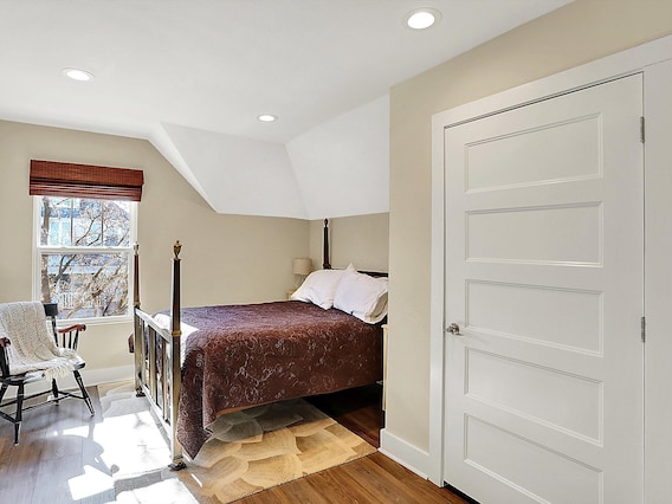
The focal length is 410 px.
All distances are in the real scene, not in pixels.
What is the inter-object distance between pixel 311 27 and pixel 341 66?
1.53 feet

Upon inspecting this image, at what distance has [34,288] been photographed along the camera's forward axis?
11.8ft

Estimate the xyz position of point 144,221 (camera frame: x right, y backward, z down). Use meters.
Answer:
(-1.90, -4.04, -0.30)

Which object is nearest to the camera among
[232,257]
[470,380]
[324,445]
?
[470,380]

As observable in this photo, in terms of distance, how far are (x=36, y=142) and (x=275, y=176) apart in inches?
85.3

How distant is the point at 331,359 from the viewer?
10.2ft

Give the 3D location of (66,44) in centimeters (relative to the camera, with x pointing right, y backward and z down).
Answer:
(-140, -210, -108)

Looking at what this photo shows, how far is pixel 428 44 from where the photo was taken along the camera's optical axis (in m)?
2.15

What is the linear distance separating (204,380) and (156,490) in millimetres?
622

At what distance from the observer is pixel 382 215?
404 cm

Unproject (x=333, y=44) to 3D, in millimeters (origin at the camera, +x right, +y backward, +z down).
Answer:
(-17, -2157, -1082)

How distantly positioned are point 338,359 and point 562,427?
5.36 ft

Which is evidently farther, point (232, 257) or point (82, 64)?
point (232, 257)

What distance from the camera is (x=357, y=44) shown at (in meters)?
2.16

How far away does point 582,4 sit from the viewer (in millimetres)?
1768

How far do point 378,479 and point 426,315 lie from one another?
3.23 feet

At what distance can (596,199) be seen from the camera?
1714 mm

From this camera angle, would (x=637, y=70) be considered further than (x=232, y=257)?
No

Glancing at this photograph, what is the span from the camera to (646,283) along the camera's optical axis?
1.59 m

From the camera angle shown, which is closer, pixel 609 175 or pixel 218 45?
pixel 609 175

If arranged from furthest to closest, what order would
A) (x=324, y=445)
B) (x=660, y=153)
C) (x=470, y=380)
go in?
(x=324, y=445) > (x=470, y=380) > (x=660, y=153)

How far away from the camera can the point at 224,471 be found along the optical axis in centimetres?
242

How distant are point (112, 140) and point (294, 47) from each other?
2.55 meters
